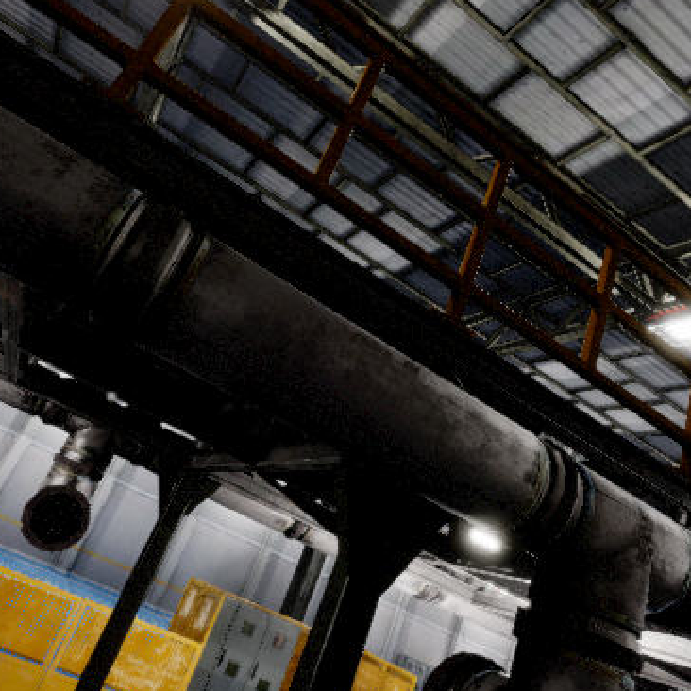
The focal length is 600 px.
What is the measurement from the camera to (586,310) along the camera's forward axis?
11.5m

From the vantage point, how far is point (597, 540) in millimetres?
2765

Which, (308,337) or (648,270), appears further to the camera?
(648,270)

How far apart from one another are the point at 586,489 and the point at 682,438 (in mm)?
1647

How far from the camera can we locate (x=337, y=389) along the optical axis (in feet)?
7.45

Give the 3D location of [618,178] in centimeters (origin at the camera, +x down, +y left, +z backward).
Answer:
(-232, -376, -847)

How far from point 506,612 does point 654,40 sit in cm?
662

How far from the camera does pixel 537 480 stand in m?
2.63

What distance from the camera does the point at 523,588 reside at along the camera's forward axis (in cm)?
574

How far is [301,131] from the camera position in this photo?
9857 millimetres

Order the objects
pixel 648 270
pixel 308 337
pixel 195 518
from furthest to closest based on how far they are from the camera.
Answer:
pixel 195 518 → pixel 648 270 → pixel 308 337

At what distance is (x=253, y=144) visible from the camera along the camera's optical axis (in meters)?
2.89

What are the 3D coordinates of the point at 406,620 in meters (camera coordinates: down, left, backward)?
(14.04, -3.08, -31.66)

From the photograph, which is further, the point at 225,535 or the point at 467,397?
the point at 225,535

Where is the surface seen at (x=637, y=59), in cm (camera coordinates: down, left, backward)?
(-323, -328, -686)

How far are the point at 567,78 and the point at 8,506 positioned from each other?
82.7 feet

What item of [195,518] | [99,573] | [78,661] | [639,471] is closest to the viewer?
[639,471]

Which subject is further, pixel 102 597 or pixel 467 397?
pixel 102 597

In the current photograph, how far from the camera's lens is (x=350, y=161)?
10098 millimetres

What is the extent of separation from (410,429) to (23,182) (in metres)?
1.62

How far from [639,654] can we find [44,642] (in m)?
8.46

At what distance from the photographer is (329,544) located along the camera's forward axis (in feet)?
23.6

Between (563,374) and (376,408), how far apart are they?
500 inches
